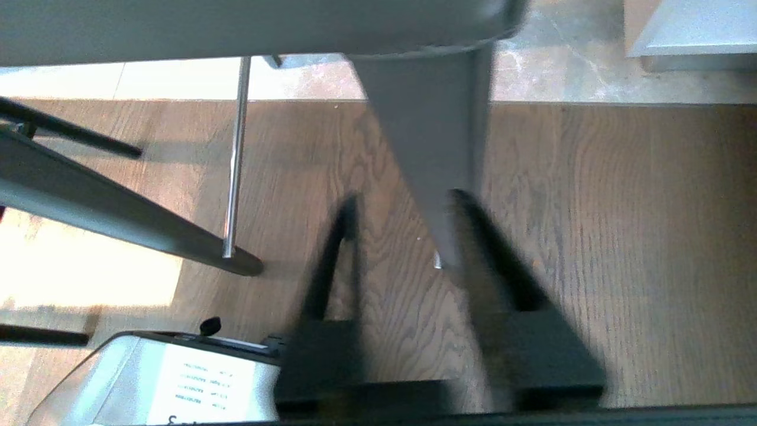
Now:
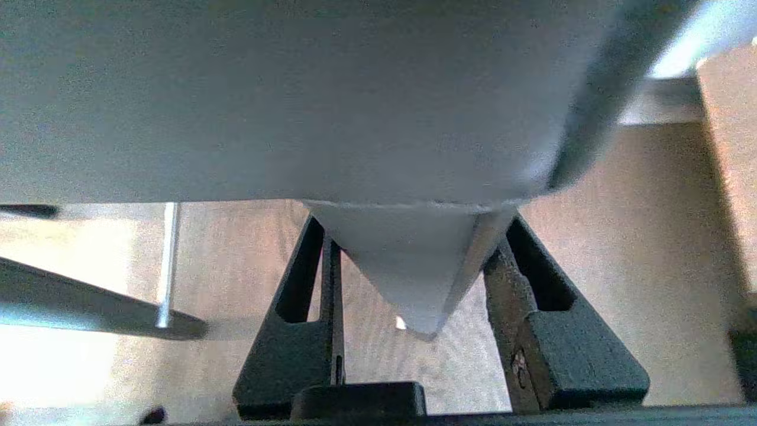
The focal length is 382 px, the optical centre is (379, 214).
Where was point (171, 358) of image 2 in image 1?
[229, 287]
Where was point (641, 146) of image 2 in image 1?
[709, 128]
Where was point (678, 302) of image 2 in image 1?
[721, 294]
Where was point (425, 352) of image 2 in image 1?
[451, 304]
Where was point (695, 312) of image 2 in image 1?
[738, 305]
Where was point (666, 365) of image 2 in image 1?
[696, 353]
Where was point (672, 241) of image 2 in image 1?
[726, 230]
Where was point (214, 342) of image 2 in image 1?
[265, 280]
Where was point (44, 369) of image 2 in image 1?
[127, 284]
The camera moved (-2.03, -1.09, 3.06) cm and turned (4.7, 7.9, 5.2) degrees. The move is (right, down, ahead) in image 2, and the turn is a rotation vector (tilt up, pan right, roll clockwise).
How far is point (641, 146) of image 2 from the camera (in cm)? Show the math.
Match in image 1: (709, 128)
Lens distortion: small
Without the rotation = (709, 128) rotated by (-4.7, -7.9, -5.2) degrees = (616, 143)
Shift in x = 616 - 641 = -25 px
Pixels from centre = 616 - 379 = 237 px
Depth = (focal length × move right - pixels from centre × move ahead) / shift = (382 × (-2.03) - 237 × 3.06) / (-25) = (-775.46 - 725.22) / (-25) = -1500.68 / (-25) = 60.0 cm
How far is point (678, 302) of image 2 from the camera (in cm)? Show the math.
Match in image 1: (721, 294)
Lens distortion: small
Without the rotation = (721, 294) rotated by (-4.7, -7.9, -5.2) degrees = (647, 291)
Shift in x = 647 - 678 = -31 px
Pixels from centre = 647 - 379 = 268 px
Depth = (focal length × move right - pixels from centre × move ahead) / shift = (382 × (-2.03) - 268 × 3.06) / (-31) = (-775.46 - 820.08) / (-31) = -1595.54 / (-31) = 51.5 cm
